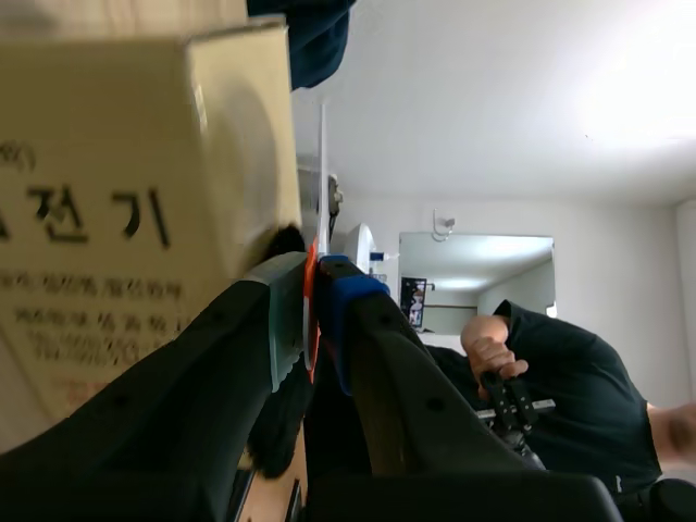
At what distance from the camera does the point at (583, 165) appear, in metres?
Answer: ~1.958 metres
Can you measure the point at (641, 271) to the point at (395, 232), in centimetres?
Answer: ~135.5 centimetres
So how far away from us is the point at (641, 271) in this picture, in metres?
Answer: ~2.277 metres
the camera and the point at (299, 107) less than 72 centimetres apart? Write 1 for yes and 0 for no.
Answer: 0
